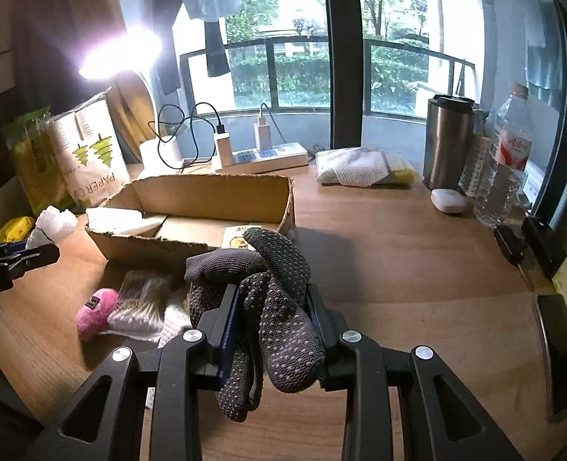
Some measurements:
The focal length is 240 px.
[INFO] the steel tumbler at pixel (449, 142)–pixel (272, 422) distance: 436 millimetres
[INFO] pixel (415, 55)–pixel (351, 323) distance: 2125 millimetres
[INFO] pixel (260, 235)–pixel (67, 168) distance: 475 millimetres
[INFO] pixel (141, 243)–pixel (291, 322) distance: 200 millimetres
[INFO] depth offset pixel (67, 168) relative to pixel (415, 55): -1033 millimetres
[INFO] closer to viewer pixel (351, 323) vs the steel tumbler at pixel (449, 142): pixel (351, 323)
